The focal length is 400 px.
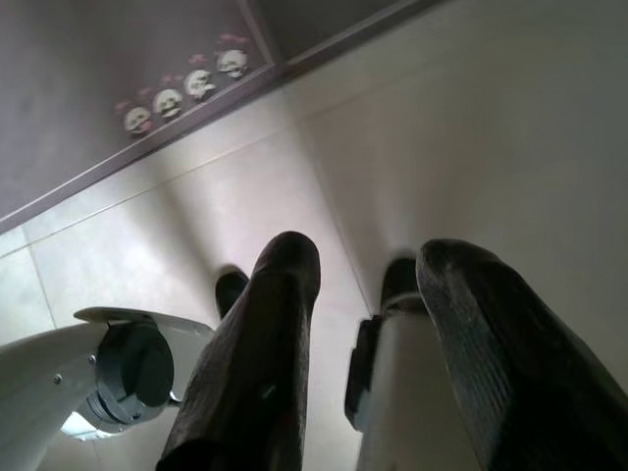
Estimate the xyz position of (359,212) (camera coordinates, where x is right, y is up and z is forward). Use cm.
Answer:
(7.4, 2.6, 63.1)

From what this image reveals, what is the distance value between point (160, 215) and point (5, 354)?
1.491 ft

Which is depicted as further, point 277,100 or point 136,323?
point 277,100

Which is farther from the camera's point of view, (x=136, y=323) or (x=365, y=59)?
(x=365, y=59)

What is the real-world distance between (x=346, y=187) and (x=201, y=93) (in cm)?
28.9

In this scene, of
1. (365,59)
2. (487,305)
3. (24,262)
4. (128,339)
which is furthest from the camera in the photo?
(24,262)

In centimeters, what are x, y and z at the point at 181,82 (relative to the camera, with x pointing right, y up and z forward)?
(-22.2, 24.6, 66.5)

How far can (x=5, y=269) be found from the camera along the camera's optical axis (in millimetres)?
764

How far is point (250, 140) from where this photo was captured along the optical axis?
2.144 feet

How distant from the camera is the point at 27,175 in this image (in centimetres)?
74.0

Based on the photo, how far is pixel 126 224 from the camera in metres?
0.707

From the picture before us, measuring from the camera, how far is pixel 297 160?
25.34 inches

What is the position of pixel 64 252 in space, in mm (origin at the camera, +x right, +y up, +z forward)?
(-465, -45, 737)

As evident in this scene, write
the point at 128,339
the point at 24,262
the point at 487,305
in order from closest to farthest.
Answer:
1. the point at 487,305
2. the point at 128,339
3. the point at 24,262

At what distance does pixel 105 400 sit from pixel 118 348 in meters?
0.038

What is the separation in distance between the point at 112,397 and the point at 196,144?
18.28 inches

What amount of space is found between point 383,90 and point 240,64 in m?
0.234

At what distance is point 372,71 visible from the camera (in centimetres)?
61.6

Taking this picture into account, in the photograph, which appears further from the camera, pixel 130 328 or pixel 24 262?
pixel 24 262

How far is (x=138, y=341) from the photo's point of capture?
0.323 m

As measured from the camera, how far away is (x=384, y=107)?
0.616m

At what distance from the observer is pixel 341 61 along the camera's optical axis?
0.621m

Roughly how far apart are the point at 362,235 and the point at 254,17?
39.1cm
